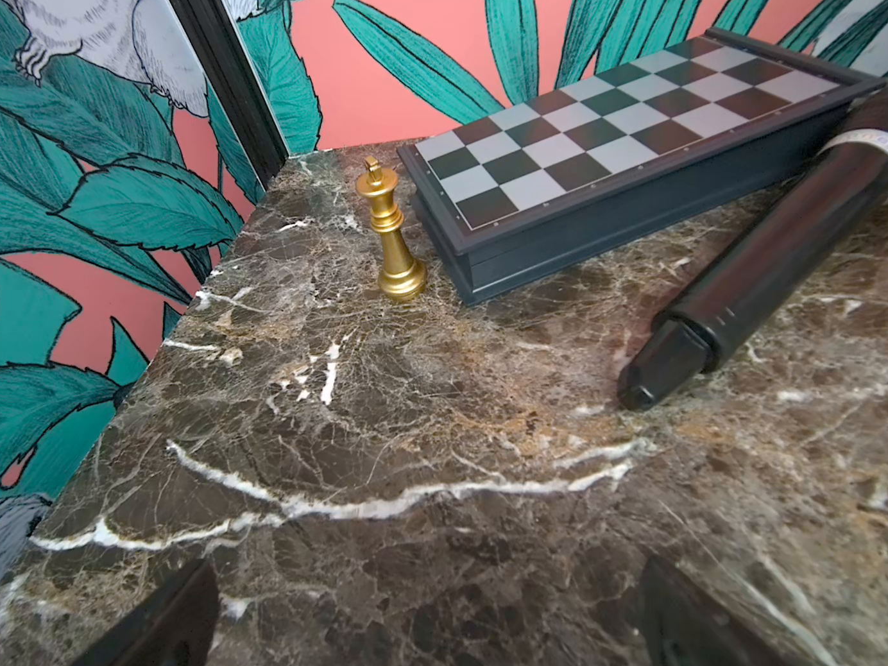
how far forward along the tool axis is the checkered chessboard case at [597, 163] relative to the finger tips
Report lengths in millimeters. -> About 197 mm
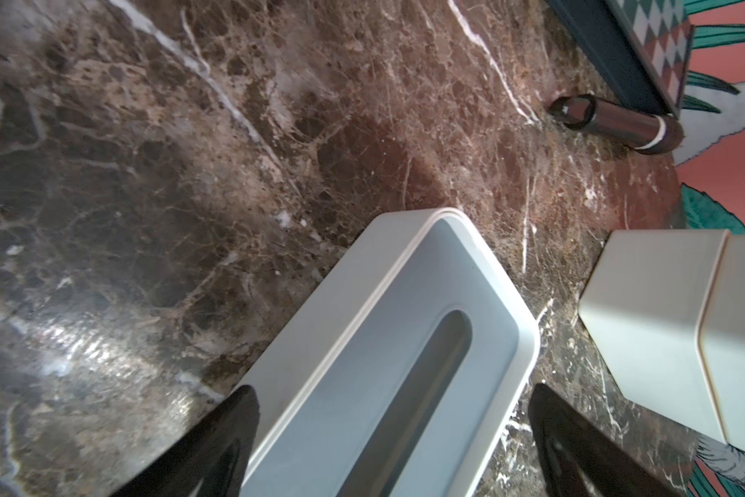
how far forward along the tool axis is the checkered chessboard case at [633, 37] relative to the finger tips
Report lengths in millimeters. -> About 270 mm
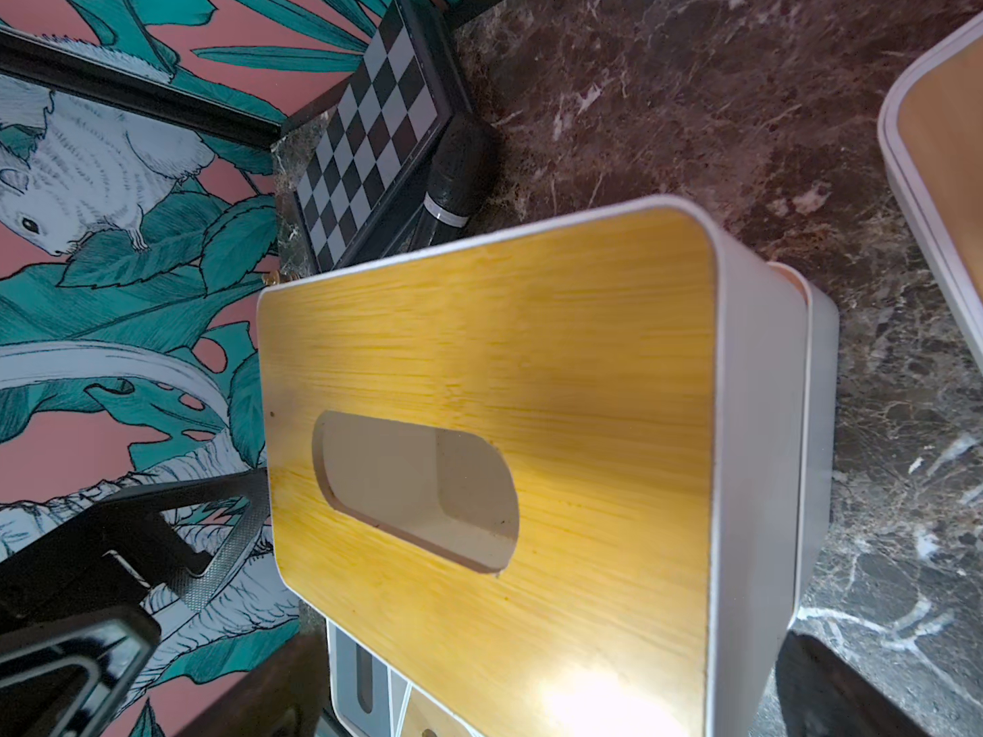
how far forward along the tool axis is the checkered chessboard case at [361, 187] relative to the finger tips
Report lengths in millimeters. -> About 388 mm
